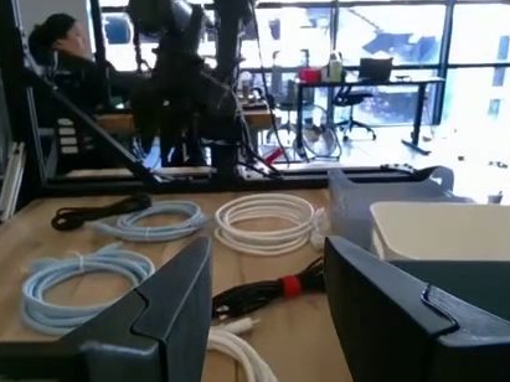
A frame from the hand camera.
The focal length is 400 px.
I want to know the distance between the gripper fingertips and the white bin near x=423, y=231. 16.0 in.
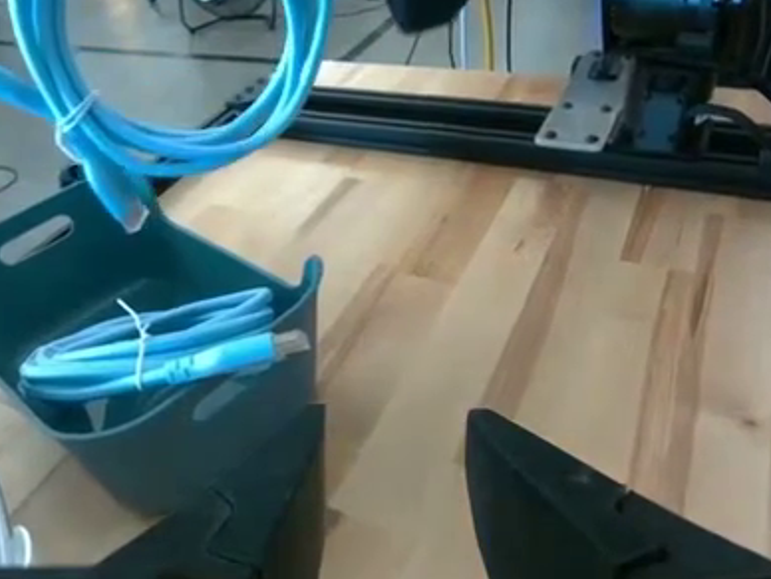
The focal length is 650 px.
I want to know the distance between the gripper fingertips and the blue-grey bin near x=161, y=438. 6.7 in.
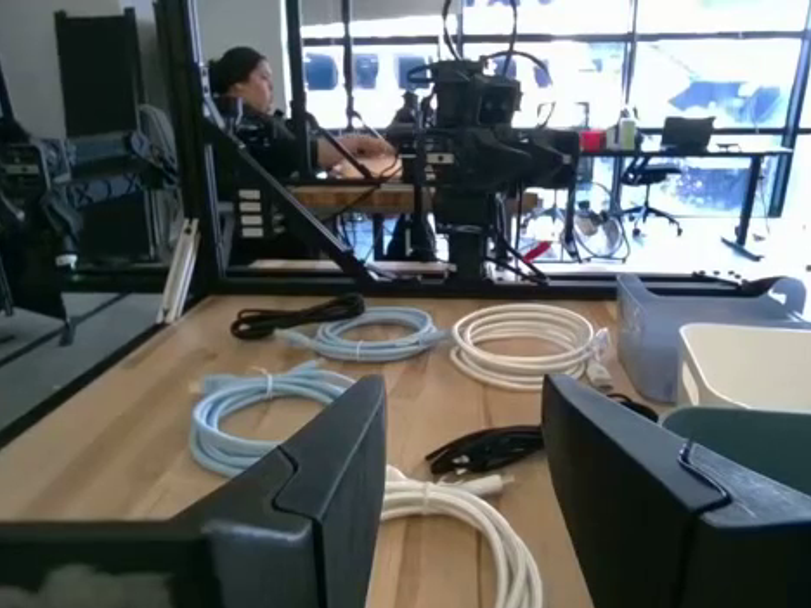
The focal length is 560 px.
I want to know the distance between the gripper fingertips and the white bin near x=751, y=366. 16.3 in.
